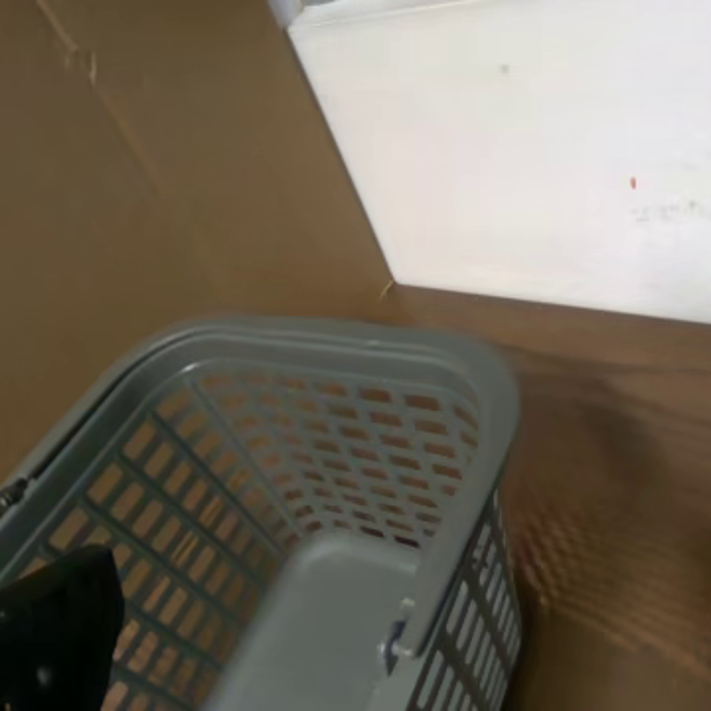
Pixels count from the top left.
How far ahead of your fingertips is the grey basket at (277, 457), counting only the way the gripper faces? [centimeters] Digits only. 36
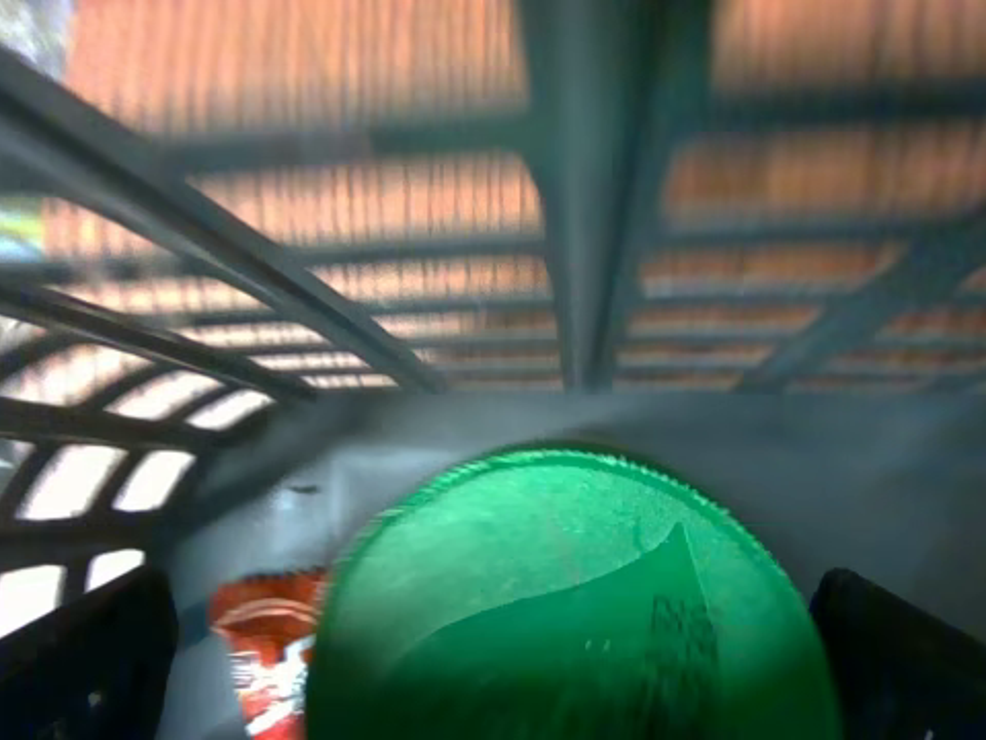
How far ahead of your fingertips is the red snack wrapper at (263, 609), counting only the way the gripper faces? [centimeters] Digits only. 4
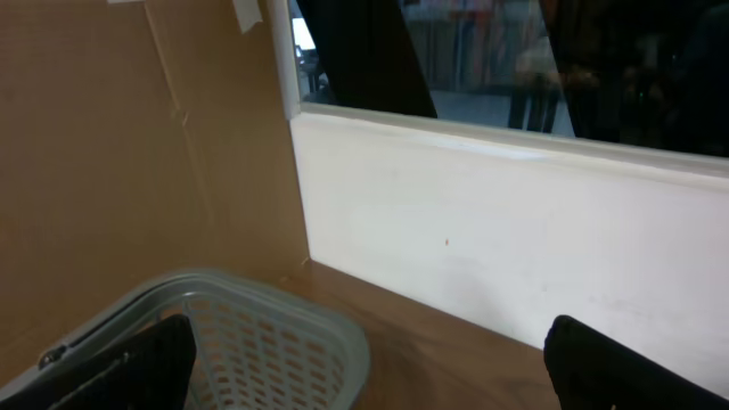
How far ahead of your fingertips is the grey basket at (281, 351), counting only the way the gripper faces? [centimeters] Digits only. 24
